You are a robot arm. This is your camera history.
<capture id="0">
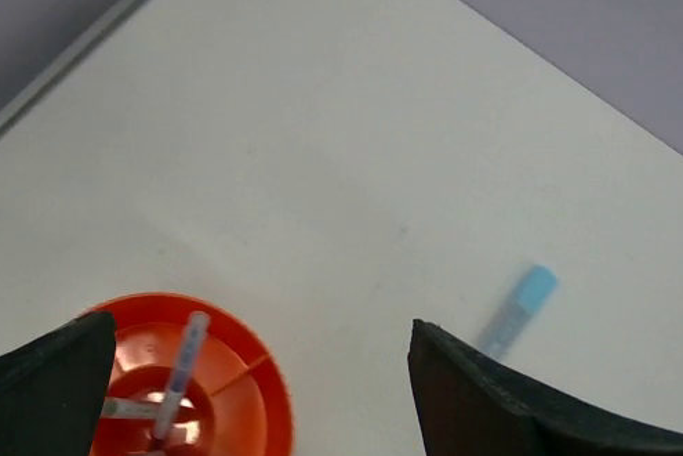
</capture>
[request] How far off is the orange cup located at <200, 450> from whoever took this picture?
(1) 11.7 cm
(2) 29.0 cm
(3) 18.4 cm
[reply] (2) 29.0 cm
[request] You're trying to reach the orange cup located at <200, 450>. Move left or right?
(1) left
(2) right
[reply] (1) left
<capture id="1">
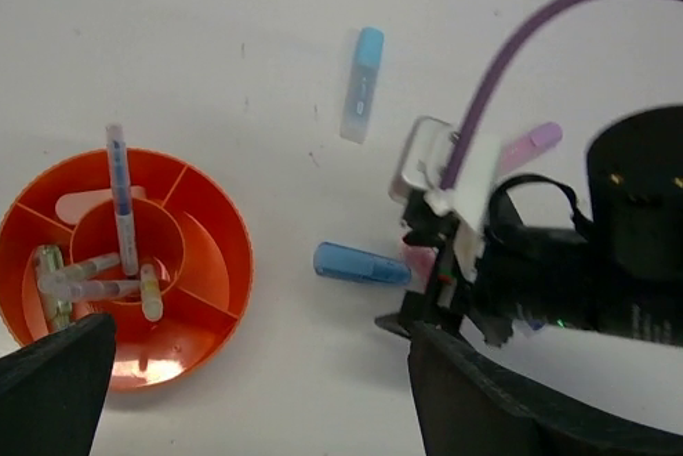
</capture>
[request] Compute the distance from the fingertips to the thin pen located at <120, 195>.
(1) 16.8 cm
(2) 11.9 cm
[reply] (1) 16.8 cm
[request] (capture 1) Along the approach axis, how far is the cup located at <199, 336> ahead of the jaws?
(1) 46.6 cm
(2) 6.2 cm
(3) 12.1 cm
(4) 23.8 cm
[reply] (3) 12.1 cm
